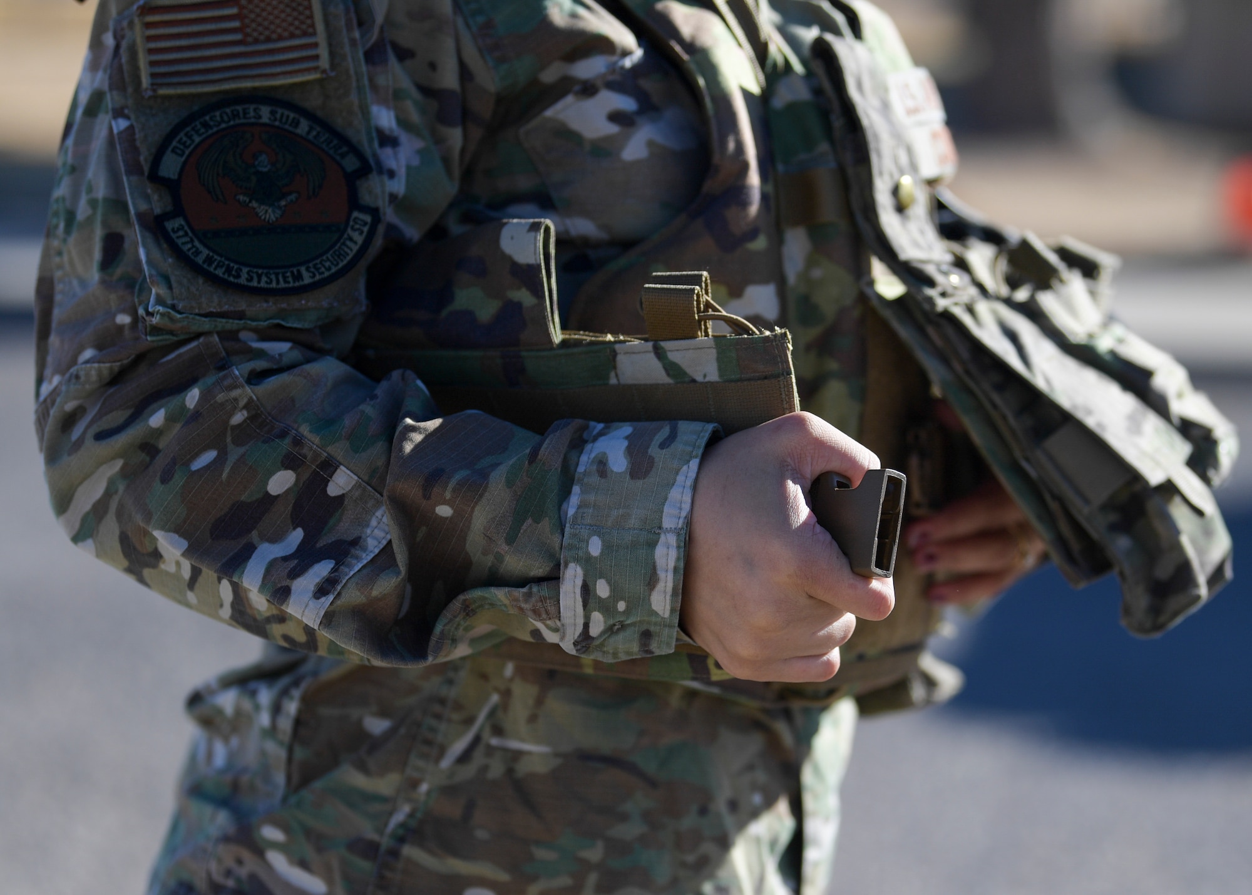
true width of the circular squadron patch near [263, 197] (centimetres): 11
